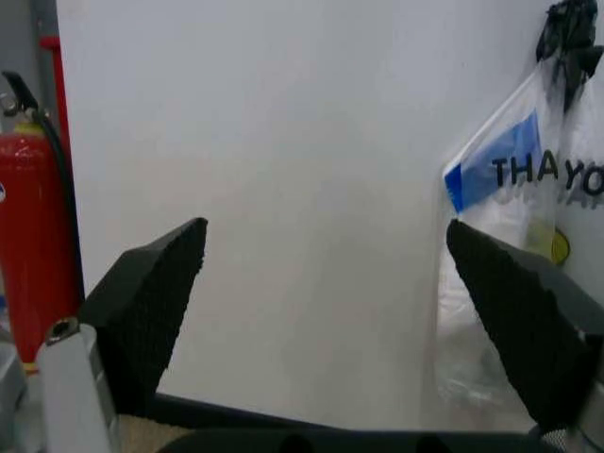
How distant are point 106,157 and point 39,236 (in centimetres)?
18.0

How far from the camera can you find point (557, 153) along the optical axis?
1.370 feet

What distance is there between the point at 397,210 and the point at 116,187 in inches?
19.61

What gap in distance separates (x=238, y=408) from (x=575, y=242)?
596 millimetres

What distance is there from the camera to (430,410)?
54.4 centimetres

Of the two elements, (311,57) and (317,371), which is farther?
(317,371)

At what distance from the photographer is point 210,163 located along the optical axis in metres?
0.52

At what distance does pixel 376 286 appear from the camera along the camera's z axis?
52.4cm

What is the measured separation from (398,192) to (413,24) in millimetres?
189

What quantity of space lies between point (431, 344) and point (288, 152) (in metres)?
0.35

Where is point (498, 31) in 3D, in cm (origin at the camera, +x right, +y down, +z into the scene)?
(28.5, -21.3, 43.6)

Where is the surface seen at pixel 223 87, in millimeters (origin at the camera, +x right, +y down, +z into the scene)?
(-126, -174, 499)

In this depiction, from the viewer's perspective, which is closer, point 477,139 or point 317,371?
point 477,139

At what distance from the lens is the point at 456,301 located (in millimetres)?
457

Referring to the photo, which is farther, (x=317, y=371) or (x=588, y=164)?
(x=317, y=371)

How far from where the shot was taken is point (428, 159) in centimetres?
47.9

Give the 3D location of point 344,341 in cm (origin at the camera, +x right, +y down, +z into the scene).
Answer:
(8.0, 15.0, 54.9)

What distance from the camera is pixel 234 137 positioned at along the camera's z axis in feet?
1.68

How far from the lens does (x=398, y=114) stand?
18.63 inches

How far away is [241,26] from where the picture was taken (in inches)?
18.82

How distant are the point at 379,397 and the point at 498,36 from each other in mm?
477
